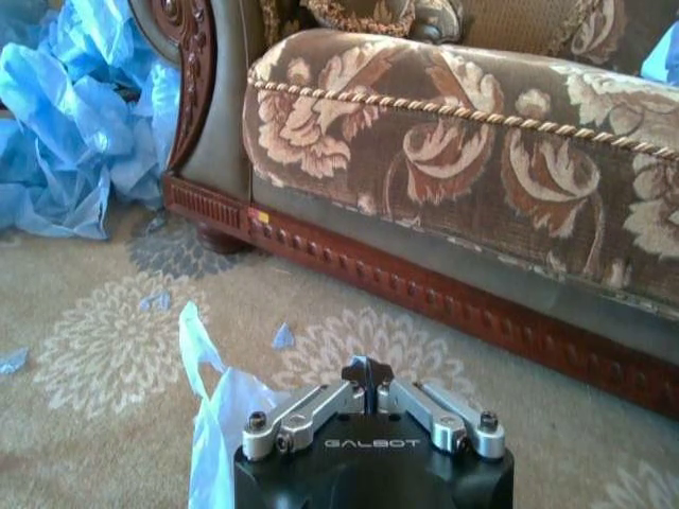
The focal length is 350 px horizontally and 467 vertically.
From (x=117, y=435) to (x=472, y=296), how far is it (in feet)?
2.263

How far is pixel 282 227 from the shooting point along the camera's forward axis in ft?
2.666

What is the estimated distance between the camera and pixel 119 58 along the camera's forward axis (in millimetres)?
1016

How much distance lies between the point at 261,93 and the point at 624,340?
75.2 cm

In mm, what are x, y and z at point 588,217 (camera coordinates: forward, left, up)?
(502, -360, 47)

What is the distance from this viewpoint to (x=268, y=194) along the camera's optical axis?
31.54 inches

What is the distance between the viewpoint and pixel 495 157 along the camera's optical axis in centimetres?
52.6

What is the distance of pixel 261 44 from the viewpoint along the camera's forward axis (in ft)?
2.291

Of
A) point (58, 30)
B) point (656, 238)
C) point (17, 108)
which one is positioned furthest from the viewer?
point (58, 30)

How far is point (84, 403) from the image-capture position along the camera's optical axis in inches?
24.41

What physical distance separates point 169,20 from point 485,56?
0.616 m

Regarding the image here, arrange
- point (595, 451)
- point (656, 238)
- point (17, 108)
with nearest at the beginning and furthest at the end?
point (656, 238) → point (595, 451) → point (17, 108)

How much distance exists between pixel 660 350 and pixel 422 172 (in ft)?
1.626

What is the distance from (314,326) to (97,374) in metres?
0.443

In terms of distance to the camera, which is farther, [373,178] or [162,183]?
[162,183]

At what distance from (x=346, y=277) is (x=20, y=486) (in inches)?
24.16

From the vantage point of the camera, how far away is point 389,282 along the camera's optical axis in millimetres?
758

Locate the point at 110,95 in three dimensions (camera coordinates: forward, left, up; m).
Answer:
(0.984, 0.669, 0.356)

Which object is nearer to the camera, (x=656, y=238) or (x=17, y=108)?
(x=656, y=238)

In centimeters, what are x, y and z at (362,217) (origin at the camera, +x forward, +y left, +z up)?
(72.9, -4.1, 6.8)

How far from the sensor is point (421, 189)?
57.7 cm

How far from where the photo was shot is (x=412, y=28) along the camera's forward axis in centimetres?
93.3

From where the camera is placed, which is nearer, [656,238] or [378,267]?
[656,238]
